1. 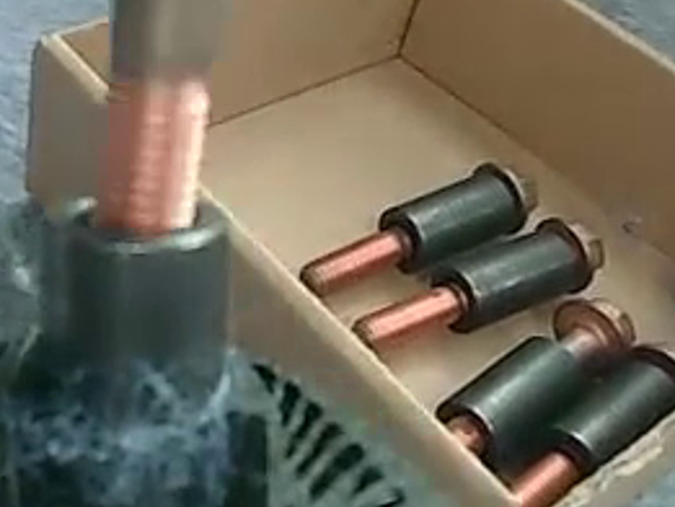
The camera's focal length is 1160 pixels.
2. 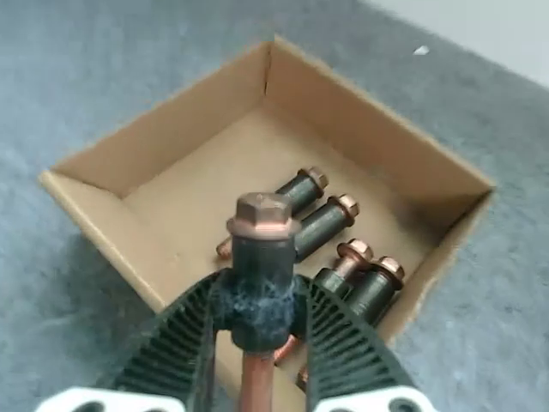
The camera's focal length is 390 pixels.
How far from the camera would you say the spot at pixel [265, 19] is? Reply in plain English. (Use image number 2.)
Estimated at 32.2 centimeters.
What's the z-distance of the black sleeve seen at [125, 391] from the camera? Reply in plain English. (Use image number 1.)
Approximately 10.2 centimeters.
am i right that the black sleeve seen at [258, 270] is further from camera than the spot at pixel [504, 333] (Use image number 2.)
no
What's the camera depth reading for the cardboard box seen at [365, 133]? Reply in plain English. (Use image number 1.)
Approximately 35.2 centimeters.
